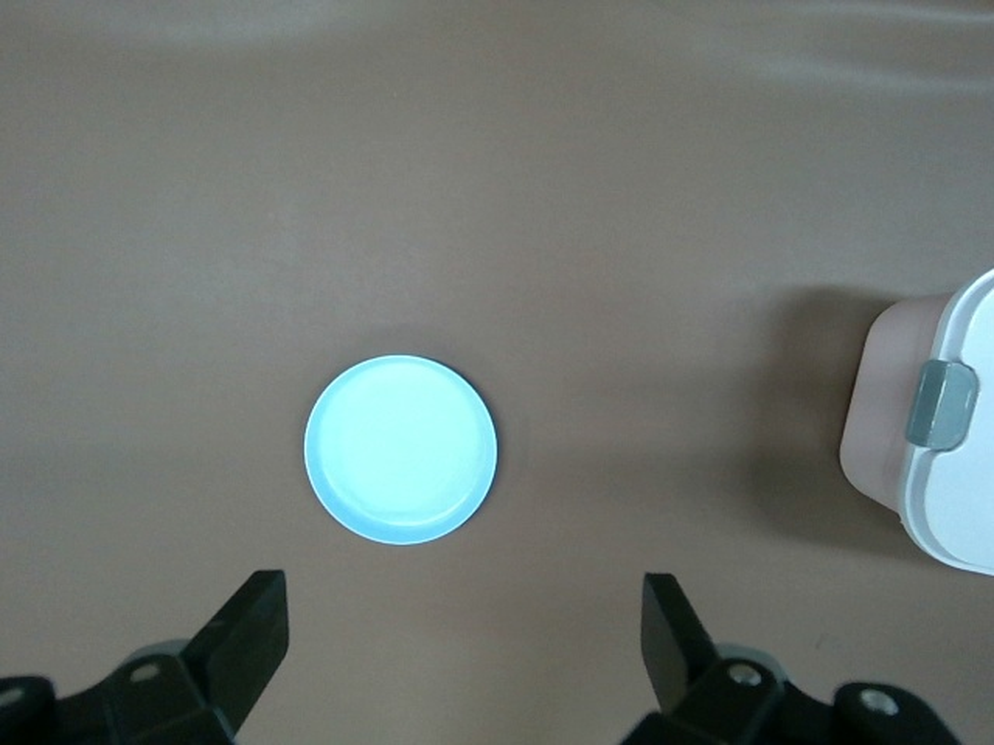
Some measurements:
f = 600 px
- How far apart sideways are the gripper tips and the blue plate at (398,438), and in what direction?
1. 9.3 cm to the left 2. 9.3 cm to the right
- 1. 9.3 cm to the left
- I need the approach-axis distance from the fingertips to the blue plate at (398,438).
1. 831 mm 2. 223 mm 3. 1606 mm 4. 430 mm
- 4. 430 mm
